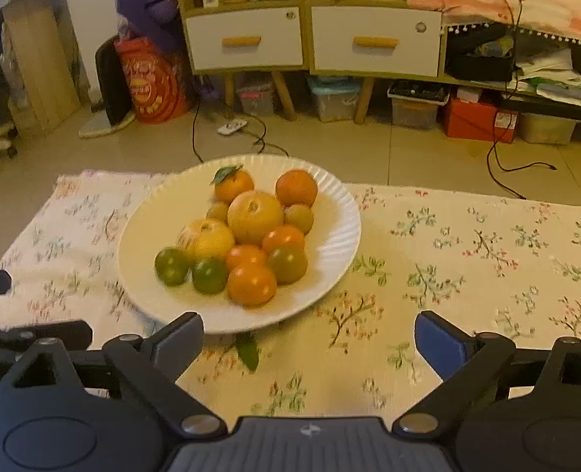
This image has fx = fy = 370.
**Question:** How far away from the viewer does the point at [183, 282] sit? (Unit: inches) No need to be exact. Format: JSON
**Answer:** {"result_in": 11}

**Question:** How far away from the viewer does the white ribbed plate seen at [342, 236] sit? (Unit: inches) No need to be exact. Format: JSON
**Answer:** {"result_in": 12}

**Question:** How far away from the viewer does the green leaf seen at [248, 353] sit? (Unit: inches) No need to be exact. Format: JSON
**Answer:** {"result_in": 10}

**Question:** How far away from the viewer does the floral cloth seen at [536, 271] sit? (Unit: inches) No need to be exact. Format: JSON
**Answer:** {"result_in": 11}

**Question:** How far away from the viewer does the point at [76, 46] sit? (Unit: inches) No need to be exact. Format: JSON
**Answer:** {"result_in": 56}

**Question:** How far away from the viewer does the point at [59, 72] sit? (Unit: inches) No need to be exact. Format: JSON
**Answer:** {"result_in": 56}

